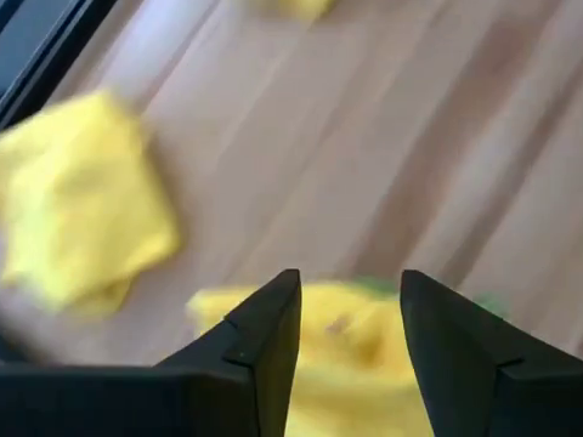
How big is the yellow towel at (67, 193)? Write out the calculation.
Physical size ≈ 17.2 cm
Opposite edges: (28, 119), (123, 298)
Apparent size = √((123 - 28)² + (298 - 119)²) = 203 px
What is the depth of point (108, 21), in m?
0.378
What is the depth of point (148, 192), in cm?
31.3
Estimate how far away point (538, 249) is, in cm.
29.3
